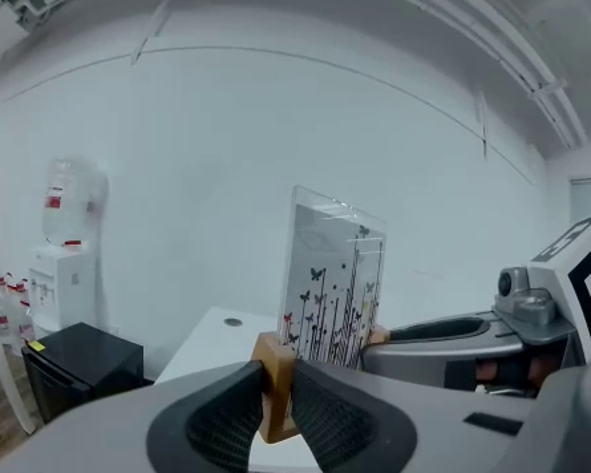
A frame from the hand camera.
(1) How far away does the surface at (129, 226) sit from the point where this was shot (centimetres)?
Solution: About 86.8 centimetres from the camera.
(2) Tell me the distance from the viewpoint to the surface at (426, 273). Answer in centimetres.
Solution: 110.6 centimetres from the camera.
(3) Could you estimate how far the surface at (157, 190) is from the camera (centimetres)?
Solution: That's 89.1 centimetres.
(4) Now find how far the surface at (324, 138) is from the surface at (426, 273). Answer in centimetres.
Solution: approx 96.5 centimetres
(5) Estimate depth: the surface at (124, 324). Answer in centimetres.
Solution: 85.2 centimetres from the camera.
(6) Given 40 centimetres, is the surface at (92, 194) nearer the camera than that? (yes/no)
Solution: No.
(7) I want to know how far the surface at (149, 223) is from the camera. Answer in centimetres.
Solution: The surface at (149, 223) sits about 88.6 centimetres away.
(8) Could you tell me how far apart the surface at (157, 190) and the surface at (92, 194) really are (centimetres)?
Solution: My estimate is 40.4 centimetres.
